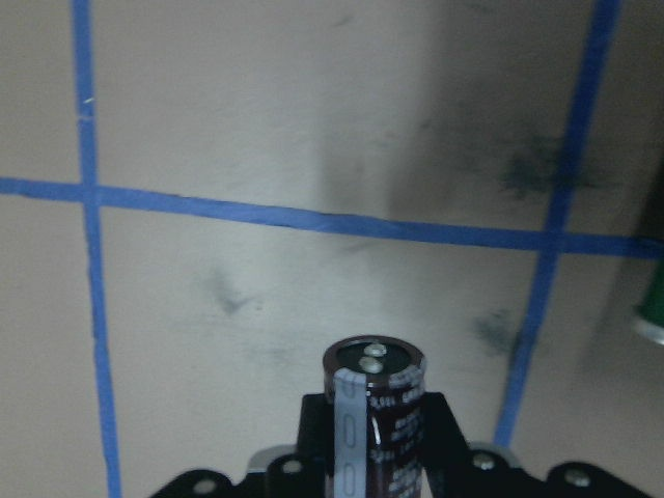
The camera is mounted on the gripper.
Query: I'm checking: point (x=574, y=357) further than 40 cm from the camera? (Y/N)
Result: N
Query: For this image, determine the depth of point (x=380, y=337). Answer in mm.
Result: roughly 153 mm
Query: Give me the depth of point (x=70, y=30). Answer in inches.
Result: roughly 9.2 in
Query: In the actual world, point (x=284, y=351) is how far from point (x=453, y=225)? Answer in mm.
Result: roughly 119 mm
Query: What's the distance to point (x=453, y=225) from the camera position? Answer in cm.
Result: roughly 24.3 cm
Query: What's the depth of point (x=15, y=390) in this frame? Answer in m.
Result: roughly 0.306 m
